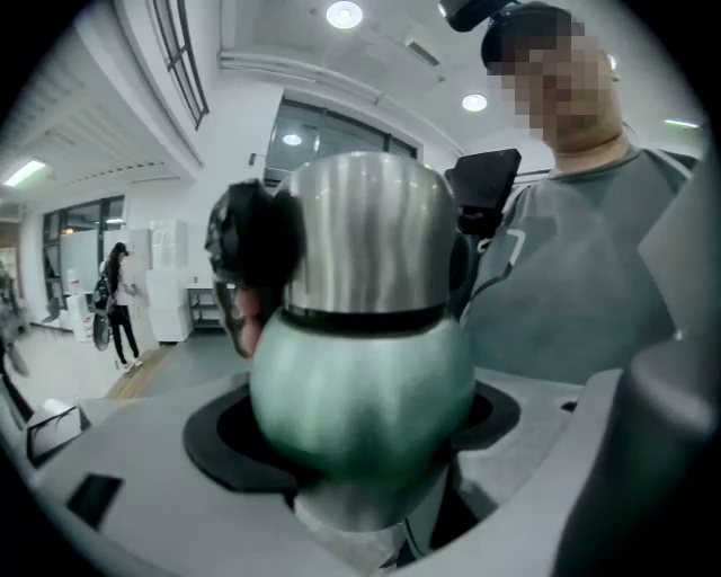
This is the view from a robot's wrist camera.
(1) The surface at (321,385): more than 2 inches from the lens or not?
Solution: yes
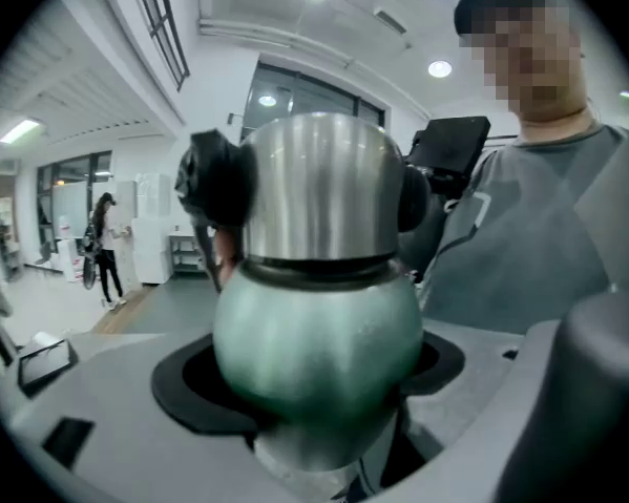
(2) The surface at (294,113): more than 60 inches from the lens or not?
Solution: yes
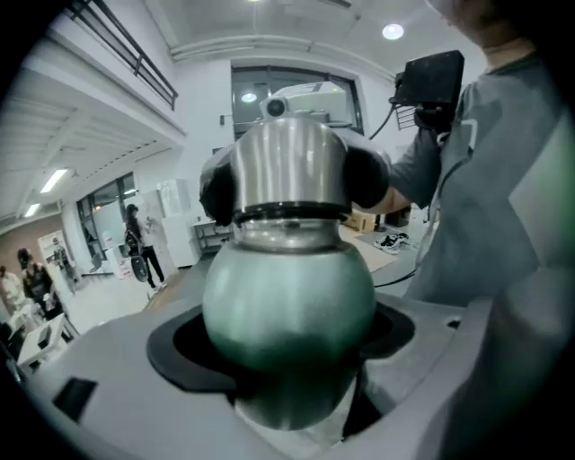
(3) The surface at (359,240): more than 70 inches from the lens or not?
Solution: yes
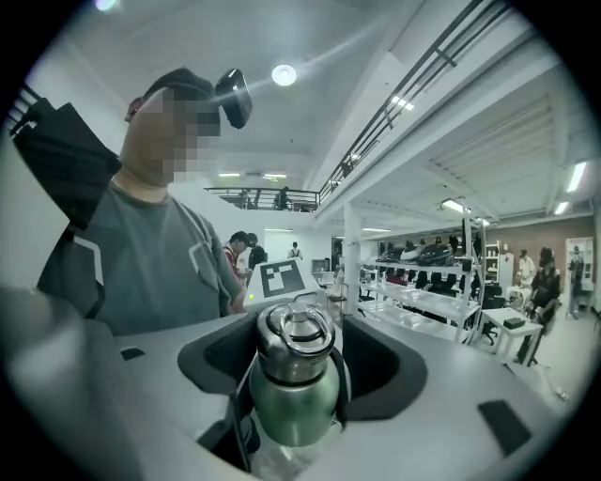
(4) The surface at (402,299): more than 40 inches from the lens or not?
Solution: yes
